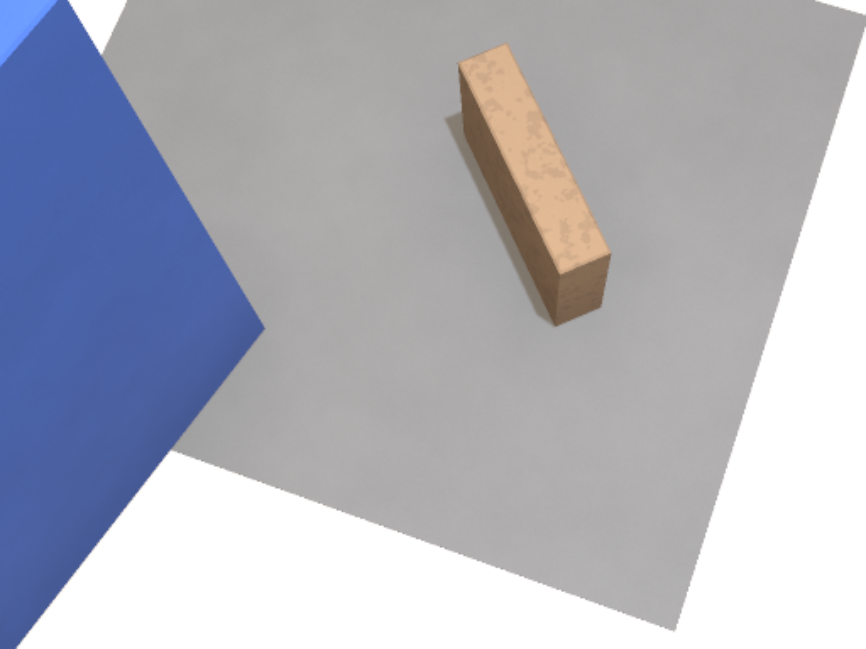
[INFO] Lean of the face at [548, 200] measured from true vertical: 90°
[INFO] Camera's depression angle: 73°
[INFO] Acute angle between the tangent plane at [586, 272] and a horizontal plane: 90°
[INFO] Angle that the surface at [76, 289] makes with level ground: 90°
